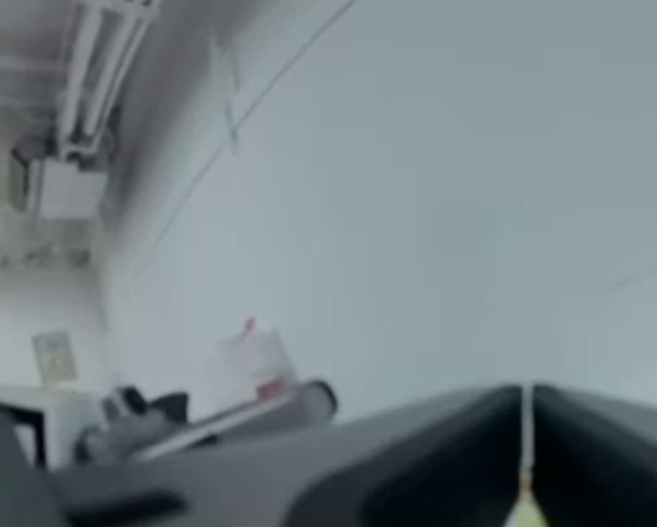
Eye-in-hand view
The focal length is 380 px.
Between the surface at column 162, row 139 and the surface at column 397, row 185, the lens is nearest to the surface at column 397, row 185.
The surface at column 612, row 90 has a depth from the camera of 0.53 m.
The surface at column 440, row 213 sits 0.90 m from the camera.
